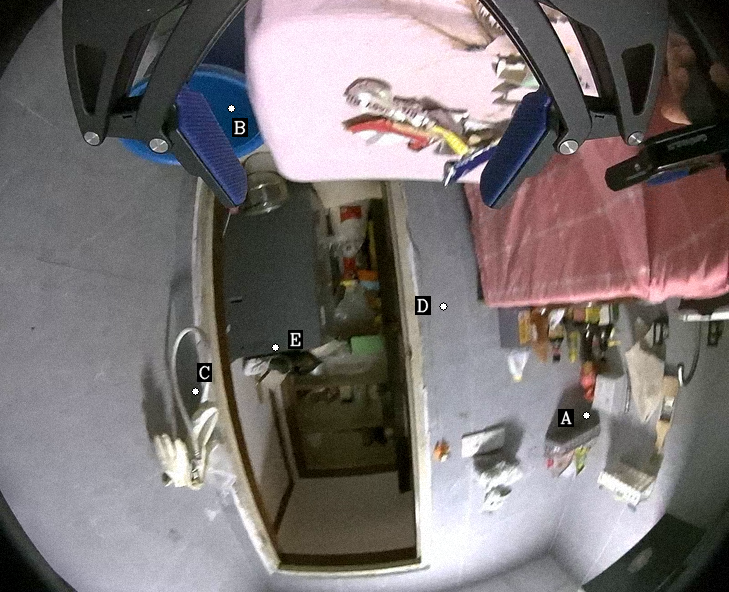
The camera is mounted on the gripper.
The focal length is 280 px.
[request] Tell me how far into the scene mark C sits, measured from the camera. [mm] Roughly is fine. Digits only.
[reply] 789
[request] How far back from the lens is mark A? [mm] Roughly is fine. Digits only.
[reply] 864
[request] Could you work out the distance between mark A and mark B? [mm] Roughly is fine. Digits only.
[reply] 1608
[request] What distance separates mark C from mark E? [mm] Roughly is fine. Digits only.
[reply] 476
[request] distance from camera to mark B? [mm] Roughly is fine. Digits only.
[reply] 423
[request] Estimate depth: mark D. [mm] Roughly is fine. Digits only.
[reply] 883
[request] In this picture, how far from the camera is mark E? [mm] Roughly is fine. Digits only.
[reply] 1223
